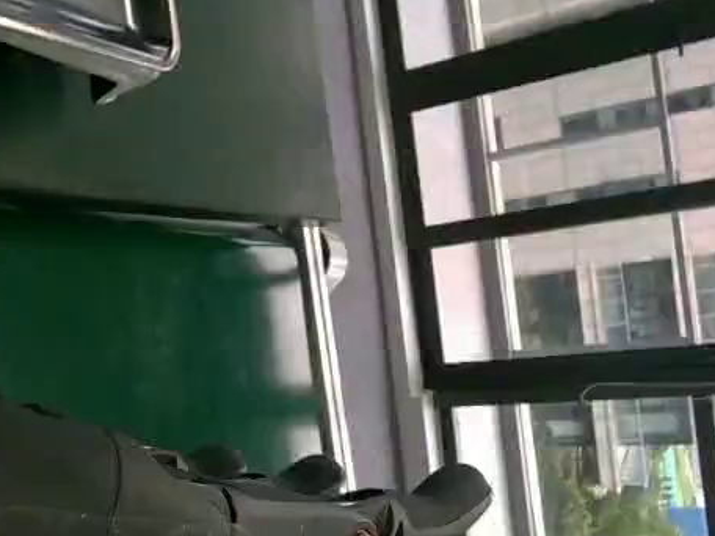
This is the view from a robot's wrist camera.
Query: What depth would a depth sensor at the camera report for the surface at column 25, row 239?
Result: The picture puts the surface at column 25, row 239 at a depth of 0.45m.
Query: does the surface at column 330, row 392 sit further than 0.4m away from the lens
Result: Yes.
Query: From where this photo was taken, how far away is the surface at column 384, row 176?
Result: The camera sees the surface at column 384, row 176 at a depth of 2.36m.
